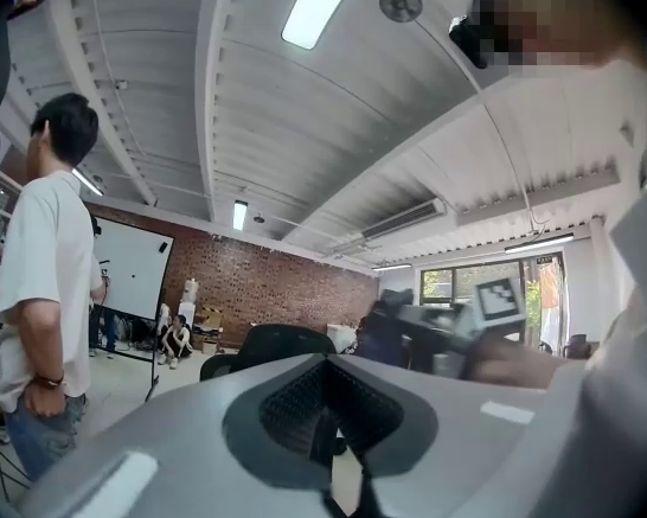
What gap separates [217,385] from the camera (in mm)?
62

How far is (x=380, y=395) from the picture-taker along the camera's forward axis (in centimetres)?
6.4

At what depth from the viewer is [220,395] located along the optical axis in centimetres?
5.6

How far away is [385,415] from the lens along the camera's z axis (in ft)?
0.193

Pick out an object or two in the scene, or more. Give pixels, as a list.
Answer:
- chair [275,343]

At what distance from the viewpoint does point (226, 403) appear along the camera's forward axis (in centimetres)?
5.2
